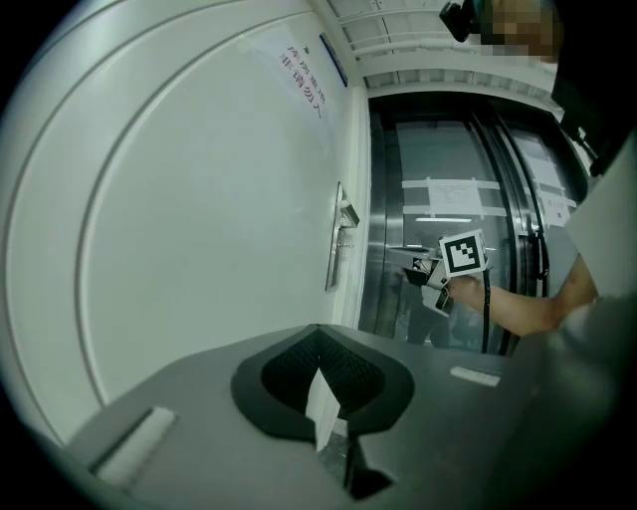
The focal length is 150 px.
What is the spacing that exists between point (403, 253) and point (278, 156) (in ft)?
0.961

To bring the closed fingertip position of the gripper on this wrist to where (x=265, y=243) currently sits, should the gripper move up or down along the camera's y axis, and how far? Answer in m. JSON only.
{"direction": "up", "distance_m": 0.067}

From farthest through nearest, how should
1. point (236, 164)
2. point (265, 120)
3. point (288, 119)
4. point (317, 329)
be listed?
1. point (288, 119)
2. point (265, 120)
3. point (236, 164)
4. point (317, 329)

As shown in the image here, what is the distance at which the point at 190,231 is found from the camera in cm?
12.3

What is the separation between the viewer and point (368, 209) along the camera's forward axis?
0.597 meters

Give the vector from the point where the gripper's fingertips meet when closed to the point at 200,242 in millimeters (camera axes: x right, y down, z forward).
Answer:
(-134, -64, 23)

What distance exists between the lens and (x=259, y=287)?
0.208 meters

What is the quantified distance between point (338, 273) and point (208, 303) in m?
0.364

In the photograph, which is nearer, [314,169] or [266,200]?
[266,200]

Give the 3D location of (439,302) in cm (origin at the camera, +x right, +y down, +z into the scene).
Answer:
(21.6, 9.1, 22.5)

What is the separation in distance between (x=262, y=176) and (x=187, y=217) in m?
0.119

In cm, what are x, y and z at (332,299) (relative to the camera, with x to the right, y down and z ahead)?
(3.8, 14.5, 45.1)

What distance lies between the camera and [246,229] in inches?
7.27

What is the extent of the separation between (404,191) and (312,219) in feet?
2.691

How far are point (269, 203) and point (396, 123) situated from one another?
1.451 metres

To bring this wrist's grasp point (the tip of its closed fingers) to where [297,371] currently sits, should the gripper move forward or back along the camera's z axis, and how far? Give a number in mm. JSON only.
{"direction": "back", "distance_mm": 31}

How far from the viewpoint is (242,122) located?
5.97 inches

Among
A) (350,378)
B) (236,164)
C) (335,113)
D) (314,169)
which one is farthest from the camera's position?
(335,113)

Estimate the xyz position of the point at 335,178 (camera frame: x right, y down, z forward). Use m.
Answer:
(0.046, -0.224, 0.429)

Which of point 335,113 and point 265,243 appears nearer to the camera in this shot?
point 265,243

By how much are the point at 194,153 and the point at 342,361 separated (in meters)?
0.224

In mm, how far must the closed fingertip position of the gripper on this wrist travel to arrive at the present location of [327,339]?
21

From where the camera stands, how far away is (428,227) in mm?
752

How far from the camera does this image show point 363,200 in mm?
556

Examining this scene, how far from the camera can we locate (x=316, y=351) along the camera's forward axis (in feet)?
0.313

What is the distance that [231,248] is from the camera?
167mm
